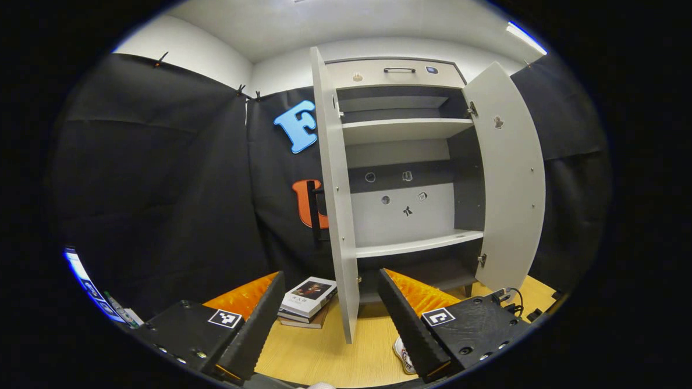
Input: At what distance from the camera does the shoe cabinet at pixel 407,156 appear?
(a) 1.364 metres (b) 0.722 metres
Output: (b) 0.722 metres
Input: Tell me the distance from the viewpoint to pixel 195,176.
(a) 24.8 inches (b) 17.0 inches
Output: (a) 24.8 inches
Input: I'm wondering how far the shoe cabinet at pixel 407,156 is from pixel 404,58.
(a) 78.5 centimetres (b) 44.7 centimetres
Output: (b) 44.7 centimetres
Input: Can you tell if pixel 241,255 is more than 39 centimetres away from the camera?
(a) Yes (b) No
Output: (a) Yes
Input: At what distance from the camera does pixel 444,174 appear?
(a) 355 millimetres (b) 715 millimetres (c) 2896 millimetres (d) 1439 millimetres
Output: (b) 715 millimetres
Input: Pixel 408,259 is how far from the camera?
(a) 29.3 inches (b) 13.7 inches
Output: (a) 29.3 inches
